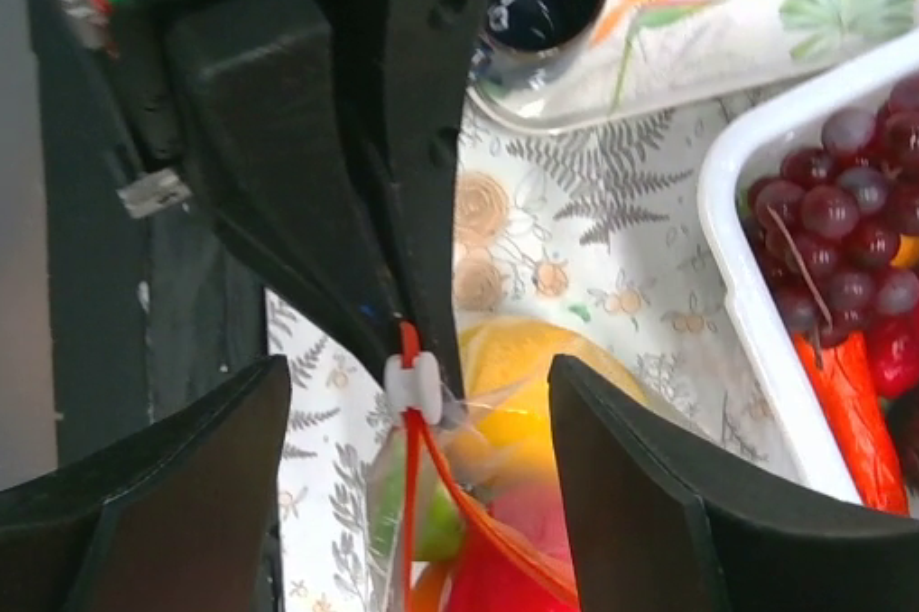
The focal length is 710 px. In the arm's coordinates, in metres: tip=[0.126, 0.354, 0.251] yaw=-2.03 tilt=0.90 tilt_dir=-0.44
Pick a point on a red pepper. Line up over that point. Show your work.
Red pepper: at (898, 358)
Spot straight below the gripper: (417, 368)
Offset right in the image ~ 0.224 m
Offset up in the image ~ -0.014 m
Image right, in the arm's axes = (cos(yaw), sin(yaw)) = (cos(-2.03), sin(-2.03)) = (-0.443, -0.896)
Image up, in the arm's axes = (-sin(yaw), cos(yaw)) = (0.896, -0.443)
Move = offset right * image right + offset up * image up = 0.224 * (-0.443, -0.896) + (-0.014) * (0.896, -0.443) = (-0.112, -0.195) m
Target = tip + move = (0.126, 0.354) + (-0.112, -0.195) = (0.014, 0.159) m
Length of the move = sqrt((-0.112)**2 + (-0.195)**2) = 0.225 m
Lined up already (within 0.02 m)? 0.225 >= 0.02, so no
